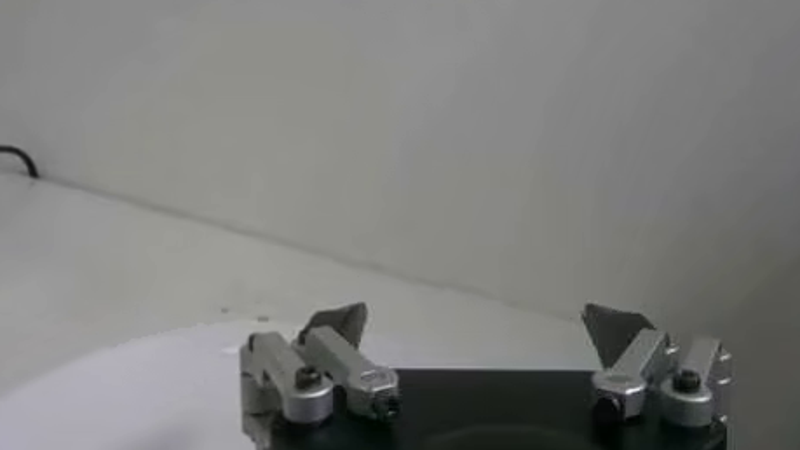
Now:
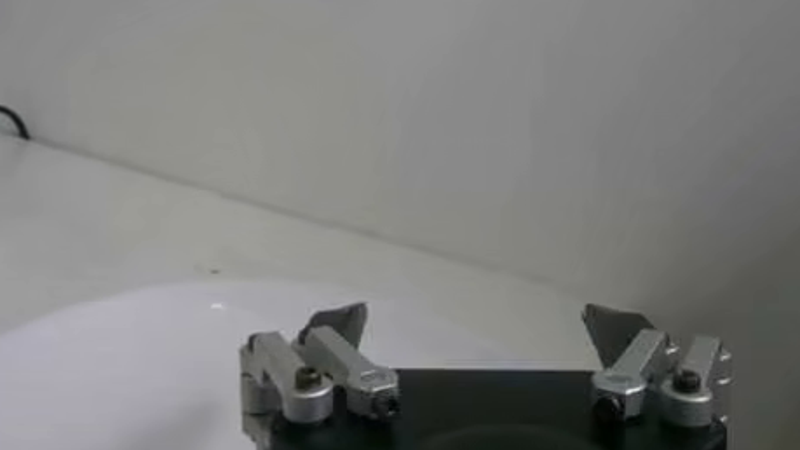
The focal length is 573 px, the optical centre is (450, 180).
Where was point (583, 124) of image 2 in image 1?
[584, 154]
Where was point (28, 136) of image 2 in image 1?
[38, 176]
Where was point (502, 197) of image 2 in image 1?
[506, 227]
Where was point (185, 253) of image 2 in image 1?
[195, 291]
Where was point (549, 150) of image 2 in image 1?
[552, 180]
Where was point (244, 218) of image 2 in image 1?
[252, 253]
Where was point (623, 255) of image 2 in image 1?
[627, 282]
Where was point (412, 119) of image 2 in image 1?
[415, 152]
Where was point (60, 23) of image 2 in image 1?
[70, 65]
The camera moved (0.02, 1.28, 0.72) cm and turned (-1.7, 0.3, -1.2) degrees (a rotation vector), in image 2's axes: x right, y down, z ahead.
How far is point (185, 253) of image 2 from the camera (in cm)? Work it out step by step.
Same point in image 1: (195, 291)
Lens distortion: small
With the camera's turn undone = (195, 291) rotated by (1.7, -0.3, 1.2) degrees = (191, 268)
Shift in y = 268 - 253 = 15 px
Pixels from centre = 268 - 180 = 88 px
Depth = (focal length * move down - pixels from centre * move ahead) / shift = (573 * 1.28 - 88 * 0.72) / 15 = (733.44 - 63.36) / 15 = 670.08 / 15 = 44.7 cm
